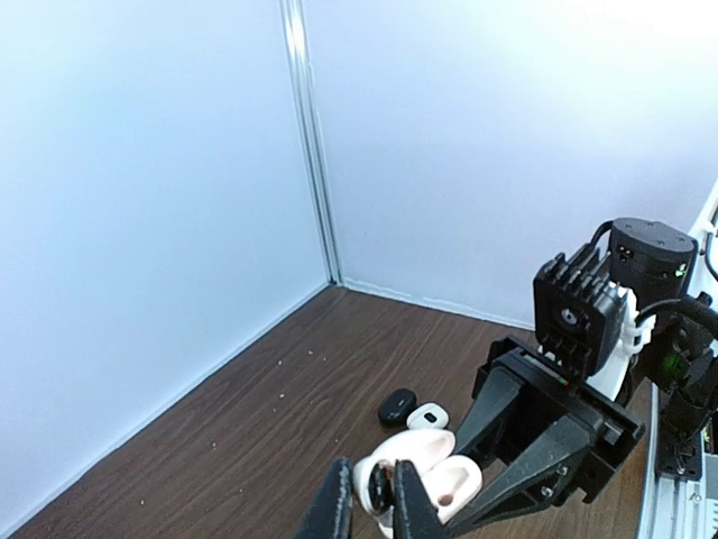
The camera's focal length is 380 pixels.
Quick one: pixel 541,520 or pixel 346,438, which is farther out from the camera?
Pixel 346,438.

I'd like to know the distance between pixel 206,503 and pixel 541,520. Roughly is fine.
41 cm.

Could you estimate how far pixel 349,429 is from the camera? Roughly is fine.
51 cm.

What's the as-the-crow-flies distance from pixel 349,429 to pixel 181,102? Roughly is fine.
59 cm.

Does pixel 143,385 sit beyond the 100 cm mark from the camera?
No.

